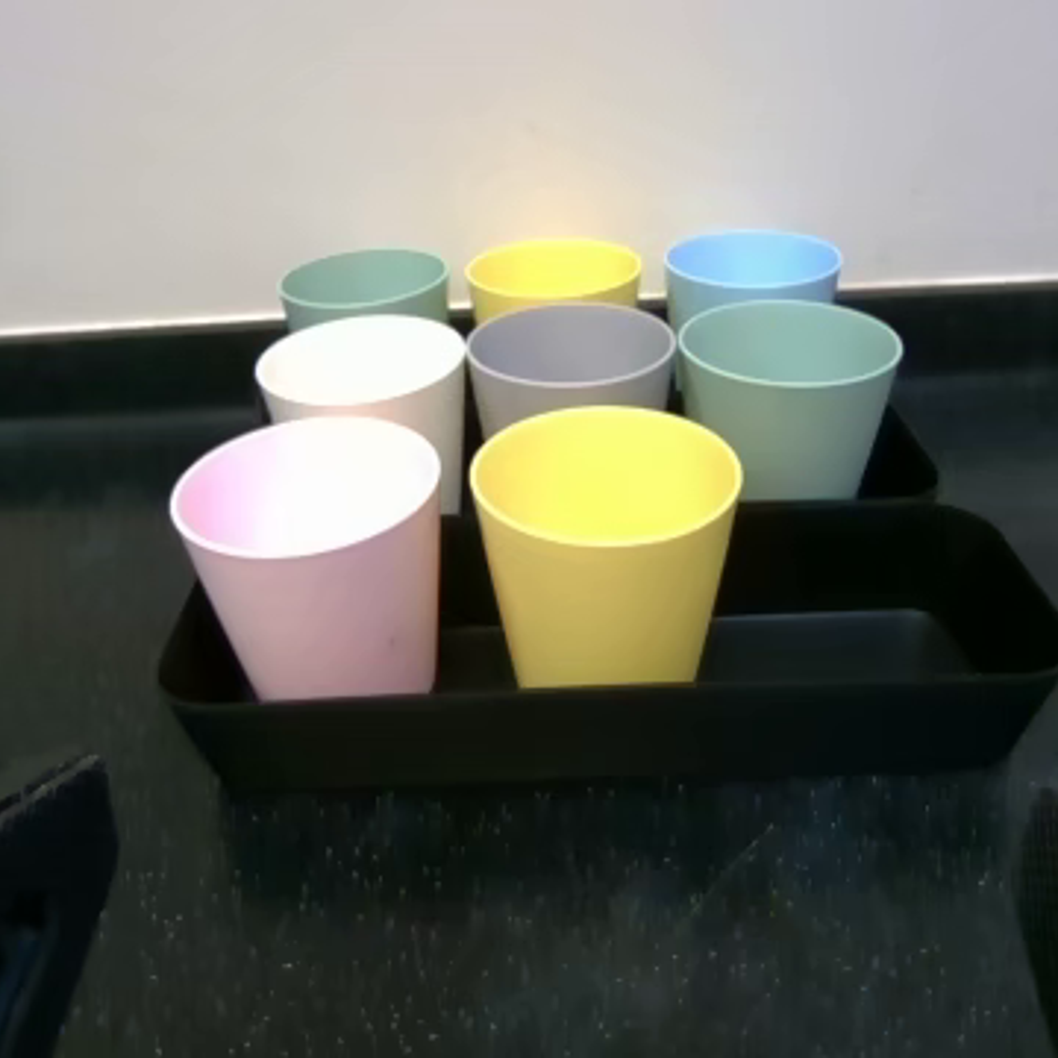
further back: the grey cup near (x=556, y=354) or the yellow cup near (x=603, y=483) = grey cup
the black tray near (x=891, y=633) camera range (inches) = 13
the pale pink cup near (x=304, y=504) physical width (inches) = 3
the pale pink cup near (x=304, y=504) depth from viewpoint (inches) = 12
